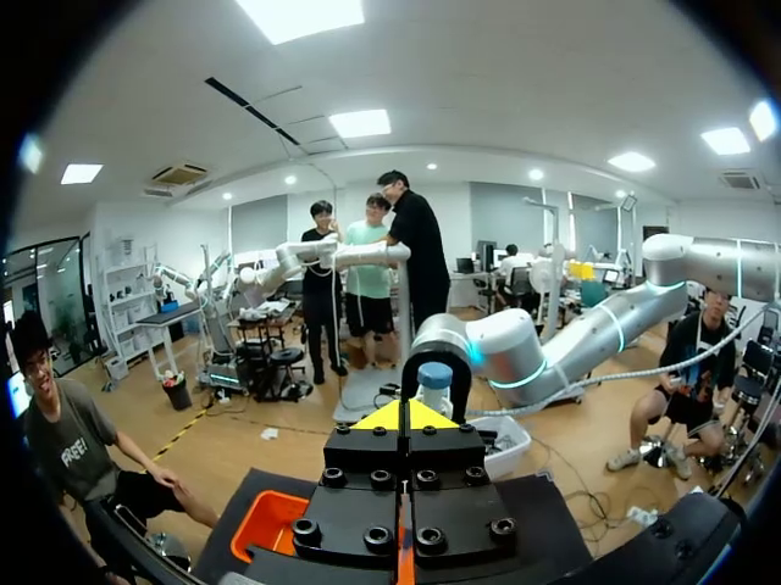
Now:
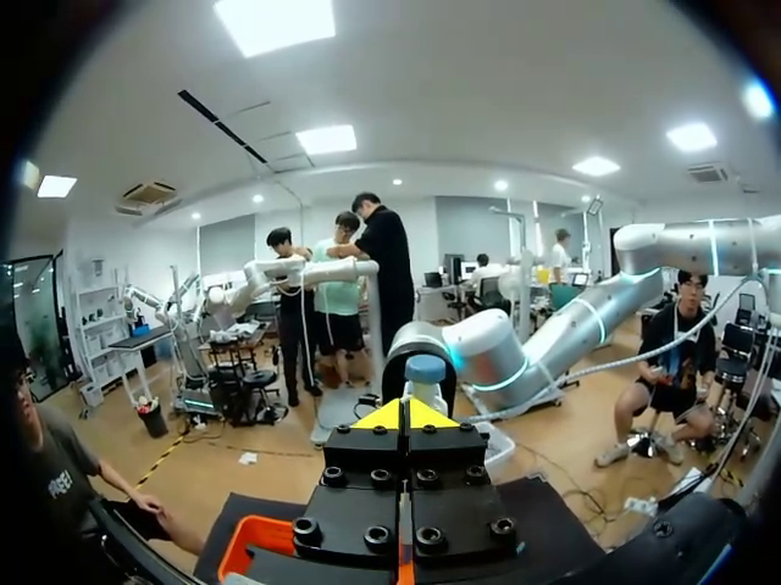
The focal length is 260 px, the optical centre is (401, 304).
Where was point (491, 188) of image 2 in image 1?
[525, 177]
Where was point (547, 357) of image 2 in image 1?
[564, 361]
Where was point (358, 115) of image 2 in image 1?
[391, 100]
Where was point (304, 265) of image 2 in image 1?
[336, 247]
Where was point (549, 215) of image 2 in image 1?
[584, 207]
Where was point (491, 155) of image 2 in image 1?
[526, 144]
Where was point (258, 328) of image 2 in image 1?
[287, 306]
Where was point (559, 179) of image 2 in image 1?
[594, 172]
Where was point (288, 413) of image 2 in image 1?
[312, 391]
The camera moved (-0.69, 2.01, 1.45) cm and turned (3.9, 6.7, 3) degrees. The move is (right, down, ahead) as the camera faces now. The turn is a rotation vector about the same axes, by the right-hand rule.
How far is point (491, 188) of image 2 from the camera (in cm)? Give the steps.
Same point in image 1: (525, 177)
Lens distortion: too large to triangulate
Depth by eye ≈ 427.2 cm
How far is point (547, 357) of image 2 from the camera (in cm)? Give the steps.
Same point in image 1: (564, 361)
Lens distortion: too large to triangulate
Depth by eye ≈ 36.3 cm
